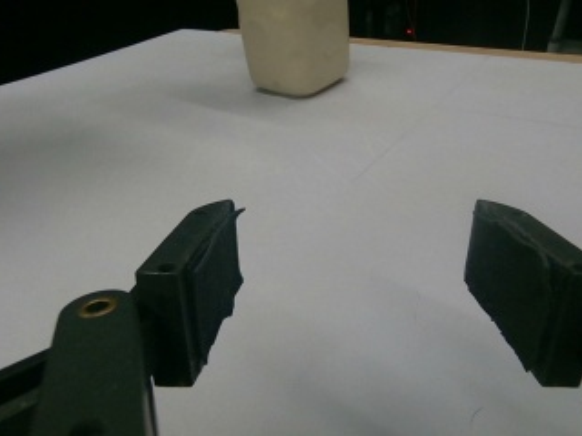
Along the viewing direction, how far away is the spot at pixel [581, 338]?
6.7 centimetres

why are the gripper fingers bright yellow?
They aren't yellow, the gripper fingers are dark, close to black.

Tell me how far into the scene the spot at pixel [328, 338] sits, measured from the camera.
15.5 centimetres

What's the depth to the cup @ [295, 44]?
32.8 centimetres

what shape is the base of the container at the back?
Squarish with rounded corners

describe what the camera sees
Two dark gripper fingers are open over a white tabletop, with the lower part of a cream-coloured container near the back edge and a dark background beyond.

